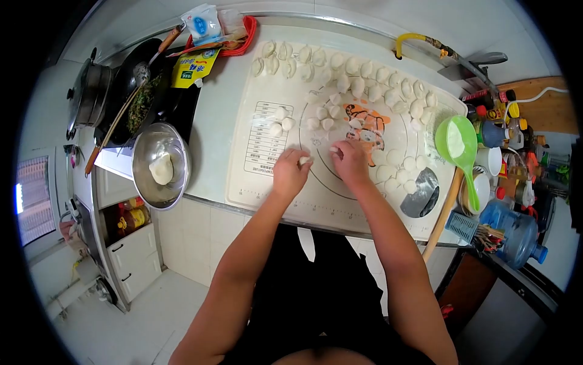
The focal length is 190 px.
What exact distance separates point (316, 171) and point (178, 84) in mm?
443

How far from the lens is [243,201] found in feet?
1.671

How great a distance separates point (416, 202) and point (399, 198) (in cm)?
6.4

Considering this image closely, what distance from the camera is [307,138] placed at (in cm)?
47.1

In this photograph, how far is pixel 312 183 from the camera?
49.1 centimetres

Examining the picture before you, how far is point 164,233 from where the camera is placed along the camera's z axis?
4.758 feet

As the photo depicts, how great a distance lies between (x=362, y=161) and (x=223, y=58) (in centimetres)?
50.1

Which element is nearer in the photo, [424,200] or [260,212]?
[260,212]

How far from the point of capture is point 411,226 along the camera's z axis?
19.94 inches

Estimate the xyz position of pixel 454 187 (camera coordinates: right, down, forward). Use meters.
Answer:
(0.499, 0.005, 0.450)

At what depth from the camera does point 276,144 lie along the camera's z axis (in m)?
0.478

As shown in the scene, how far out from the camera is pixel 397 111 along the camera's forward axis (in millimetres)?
437

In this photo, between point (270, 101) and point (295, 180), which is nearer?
point (295, 180)

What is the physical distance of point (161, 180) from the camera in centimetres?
46.5

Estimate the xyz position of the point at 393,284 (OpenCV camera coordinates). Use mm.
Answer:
(176, 185, 283)

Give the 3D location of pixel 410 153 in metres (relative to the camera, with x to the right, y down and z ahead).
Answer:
(0.315, -0.094, 0.461)

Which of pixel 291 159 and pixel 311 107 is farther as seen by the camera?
pixel 311 107

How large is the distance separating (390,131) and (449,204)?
12.37 inches

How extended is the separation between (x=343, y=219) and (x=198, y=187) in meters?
0.441

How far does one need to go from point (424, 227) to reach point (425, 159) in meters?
0.223

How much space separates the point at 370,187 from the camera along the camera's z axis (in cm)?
38.7
